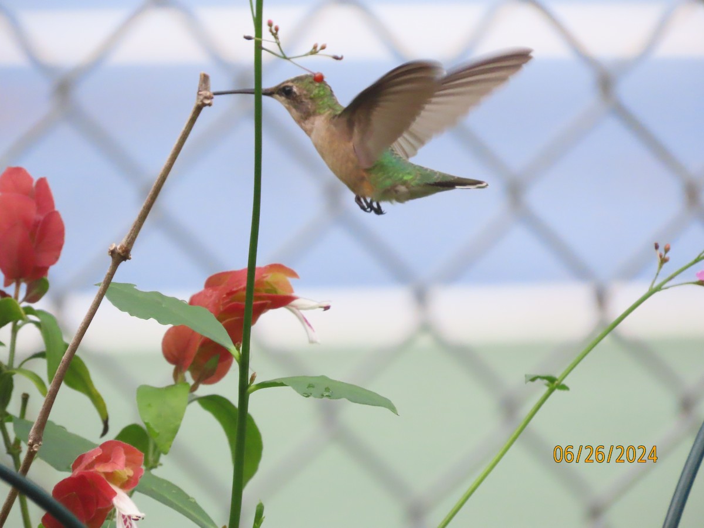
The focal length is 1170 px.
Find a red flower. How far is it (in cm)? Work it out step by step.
Location: (230, 317)
Endpoints: (172, 364), (292, 270)
Size in the image = sqrt((292 - 172)^2 + (364 - 270)^2) = 152 px
Real size ≈ 4.4 cm
Depth = focal length * real size / size in the image = 1170 * 4.4 / 152 = 33.9 cm
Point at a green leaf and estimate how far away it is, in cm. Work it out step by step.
Location: (330, 390)
Endpoints: (253, 386), (393, 404)
Size in the image = sqrt((393 - 253)^2 + (404 - 386)^2) = 141 px
Real size ≈ 3.7 cm
Depth = focal length * real size / size in the image = 1170 * 3.7 / 141 = 30.7 cm
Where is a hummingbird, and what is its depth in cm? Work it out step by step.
Location: (391, 124)
Endpoints: (213, 92), (528, 59)
Size in the image = sqrt((528 - 213)^2 + (92 - 59)^2) = 317 px
Real size ≈ 10.2 cm
Depth = focal length * real size / size in the image = 1170 * 10.2 / 317 = 37.6 cm
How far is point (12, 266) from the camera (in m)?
0.330
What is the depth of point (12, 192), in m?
0.331
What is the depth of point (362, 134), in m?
0.372
